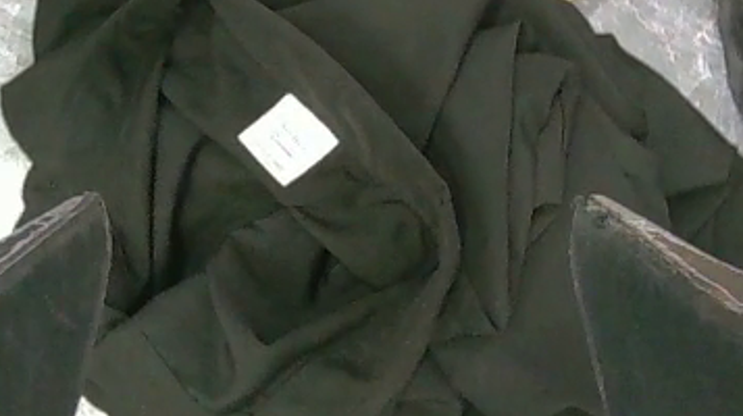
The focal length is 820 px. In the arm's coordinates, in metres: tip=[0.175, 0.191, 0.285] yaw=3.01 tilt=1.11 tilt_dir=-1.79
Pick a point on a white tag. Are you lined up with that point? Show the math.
White tag: pixel (290, 140)
Going straight down, the gripper lands at: (261, 273)
Gap right in the image ≈ 0.012 m
Gap up in the image ≈ 0.057 m
Image right, in the arm's axes = (cos(yaw), sin(yaw)) = (cos(3.01), sin(3.01)) = (-0.991, 0.131)
Image up, in the arm's axes = (-sin(yaw), cos(yaw)) = (-0.131, -0.991)
Move = gap right × image right + gap up × image up = 0.012 × (-0.991, 0.131) + 0.057 × (-0.131, -0.991) = (-0.019, -0.055) m
New position = tip + move = (0.175, 0.191) + (-0.019, -0.055) = (0.156, 0.136) m
Length of the move = √((-0.019)² + (-0.055)²) = 0.058 m
Lined up (within 0.02 m)? 0.058 ≥ 0.02, so no
